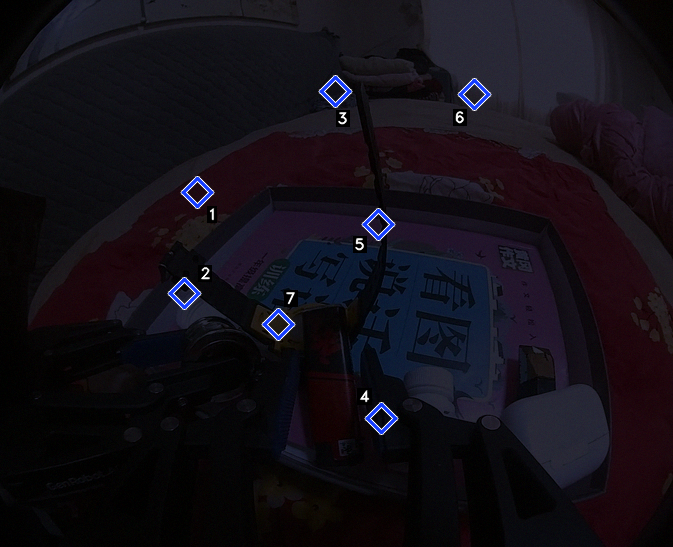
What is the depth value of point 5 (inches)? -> Around 9.4 inches.
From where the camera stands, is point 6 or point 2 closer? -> Point 2 is in front.
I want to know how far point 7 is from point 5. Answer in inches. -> The distance is about 5.7 inches.
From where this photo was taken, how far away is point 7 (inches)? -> It's roughly 5.7 inches from the lens.
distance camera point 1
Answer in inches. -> About 14.9 inches from the camera.
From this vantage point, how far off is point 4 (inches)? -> It's about 2.9 inches away.
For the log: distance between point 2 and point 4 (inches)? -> Roughly 7.4 inches.
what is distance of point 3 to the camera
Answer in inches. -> It's about 49.6 inches away.
